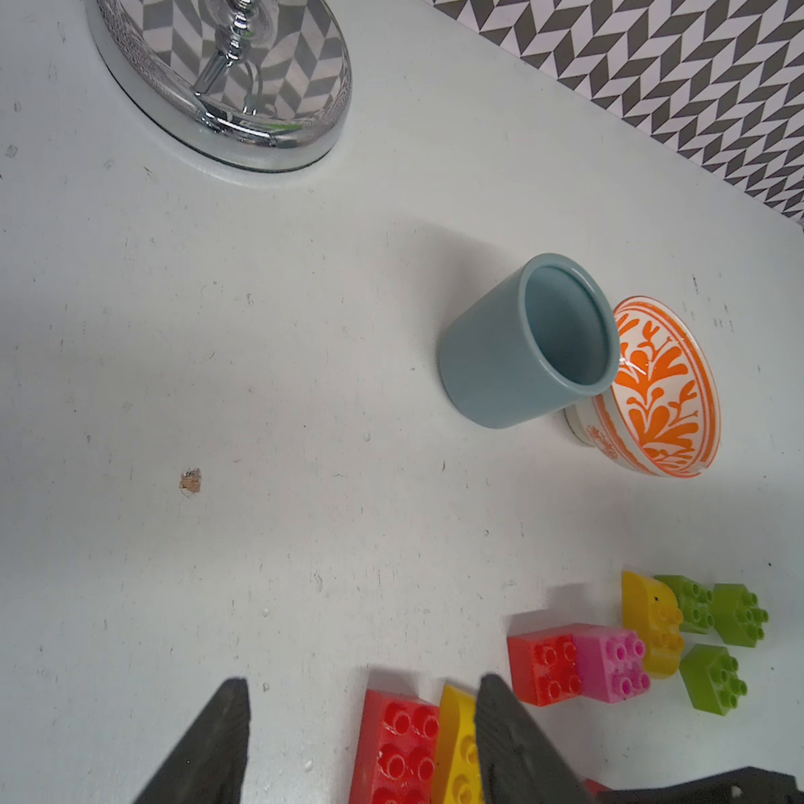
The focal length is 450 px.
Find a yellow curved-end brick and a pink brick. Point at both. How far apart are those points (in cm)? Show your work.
Yellow curved-end brick: pixel (652, 615), depth ~ 30.2 cm
Pink brick: pixel (612, 648), depth ~ 24.9 cm
Gap in the image plane ~ 5.9 cm
Depth gap = 30.2 - 24.9 = 5.3 cm
Total distance = sqrt(gap in the image plane**2 + depth gap**2) = sqrt(5.9**2 + 5.3**2) = 7.9 cm
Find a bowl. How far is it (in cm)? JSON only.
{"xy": [652, 423], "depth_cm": 33.7}
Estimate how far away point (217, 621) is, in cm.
20.3
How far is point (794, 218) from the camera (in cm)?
65.8
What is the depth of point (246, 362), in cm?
23.7
